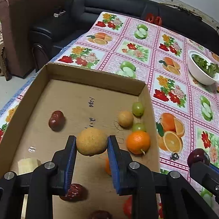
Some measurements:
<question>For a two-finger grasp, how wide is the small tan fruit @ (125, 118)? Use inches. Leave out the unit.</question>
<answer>1.0</answer>
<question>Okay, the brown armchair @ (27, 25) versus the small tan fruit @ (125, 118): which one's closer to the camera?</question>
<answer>small tan fruit</answer>
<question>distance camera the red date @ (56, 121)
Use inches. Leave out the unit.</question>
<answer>7.8</answer>
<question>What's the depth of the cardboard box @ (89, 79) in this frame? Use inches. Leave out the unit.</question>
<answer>10.5</answer>
